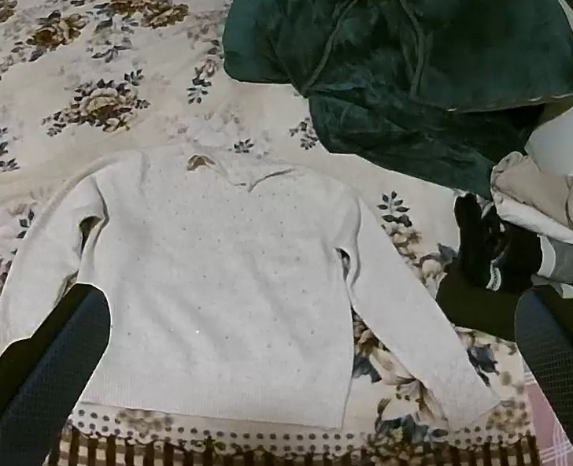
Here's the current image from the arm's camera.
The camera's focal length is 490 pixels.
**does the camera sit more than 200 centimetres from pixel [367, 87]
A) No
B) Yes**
A)

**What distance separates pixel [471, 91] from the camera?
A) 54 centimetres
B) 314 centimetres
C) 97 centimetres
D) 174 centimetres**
C)

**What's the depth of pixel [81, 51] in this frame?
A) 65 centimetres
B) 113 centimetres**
B)

